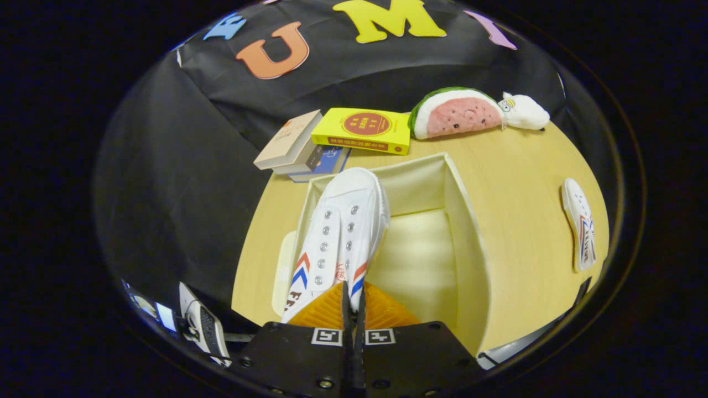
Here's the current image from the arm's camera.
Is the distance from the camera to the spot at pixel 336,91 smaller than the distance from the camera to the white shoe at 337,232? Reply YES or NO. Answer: NO
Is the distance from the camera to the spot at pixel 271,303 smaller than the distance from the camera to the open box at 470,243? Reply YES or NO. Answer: NO
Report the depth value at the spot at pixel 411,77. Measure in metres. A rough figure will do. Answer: 0.48 metres
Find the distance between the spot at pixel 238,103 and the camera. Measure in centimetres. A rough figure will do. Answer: 58 centimetres
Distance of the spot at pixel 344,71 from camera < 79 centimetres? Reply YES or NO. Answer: YES
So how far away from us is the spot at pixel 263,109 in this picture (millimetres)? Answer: 631 millimetres
